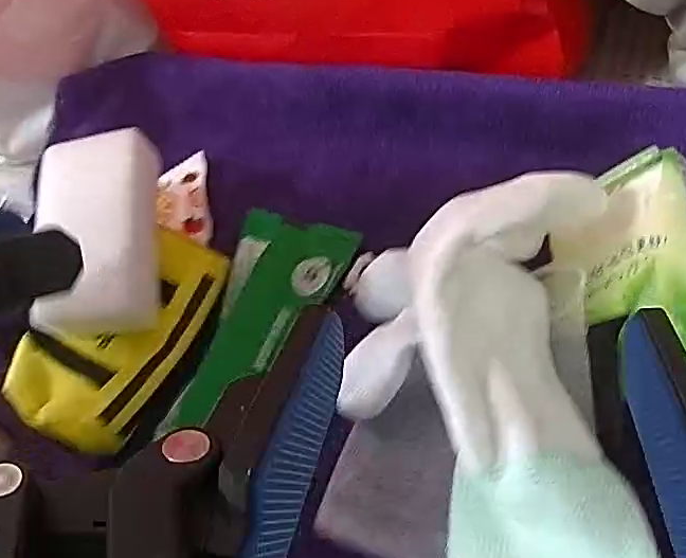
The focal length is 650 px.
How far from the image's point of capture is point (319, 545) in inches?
8.02

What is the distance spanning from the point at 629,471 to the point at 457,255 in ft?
0.27

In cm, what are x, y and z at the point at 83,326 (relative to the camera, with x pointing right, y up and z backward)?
(-10.6, -2.3, -25.2)

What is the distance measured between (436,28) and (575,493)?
0.19 meters

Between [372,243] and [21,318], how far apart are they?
0.17 m

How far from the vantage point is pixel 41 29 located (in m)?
0.32

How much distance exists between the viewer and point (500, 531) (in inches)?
6.46

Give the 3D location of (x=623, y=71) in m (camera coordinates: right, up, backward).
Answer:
(0.128, 0.094, -0.269)

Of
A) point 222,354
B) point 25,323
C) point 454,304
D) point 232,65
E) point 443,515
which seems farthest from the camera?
point 232,65

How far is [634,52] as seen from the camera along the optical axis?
27.1 cm

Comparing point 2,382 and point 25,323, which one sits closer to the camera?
point 2,382

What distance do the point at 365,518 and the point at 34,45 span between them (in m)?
0.30

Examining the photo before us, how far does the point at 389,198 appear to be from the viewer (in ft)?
0.90

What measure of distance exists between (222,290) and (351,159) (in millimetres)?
83

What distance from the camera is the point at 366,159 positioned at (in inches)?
11.38

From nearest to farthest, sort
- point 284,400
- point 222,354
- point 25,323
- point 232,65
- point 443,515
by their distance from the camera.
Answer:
point 284,400, point 443,515, point 222,354, point 25,323, point 232,65

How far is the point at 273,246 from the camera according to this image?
276 millimetres

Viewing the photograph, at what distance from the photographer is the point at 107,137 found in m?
0.26

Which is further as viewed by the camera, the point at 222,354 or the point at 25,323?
the point at 25,323

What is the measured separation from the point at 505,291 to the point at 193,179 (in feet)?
0.65

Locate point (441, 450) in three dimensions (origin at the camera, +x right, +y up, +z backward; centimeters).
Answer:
(2.9, -5.4, -20.0)

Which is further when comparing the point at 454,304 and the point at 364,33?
the point at 364,33

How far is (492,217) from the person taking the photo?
0.568 feet
